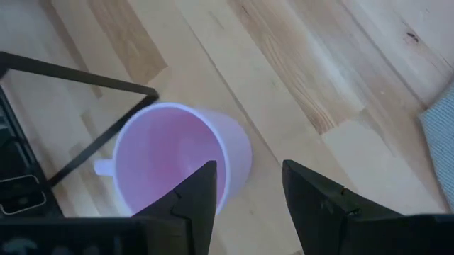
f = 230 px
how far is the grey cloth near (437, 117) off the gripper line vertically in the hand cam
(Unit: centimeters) 0.3 up
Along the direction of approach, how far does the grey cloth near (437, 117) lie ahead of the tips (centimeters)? 6.8
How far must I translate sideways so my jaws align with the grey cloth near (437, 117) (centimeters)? 14.7 to the right
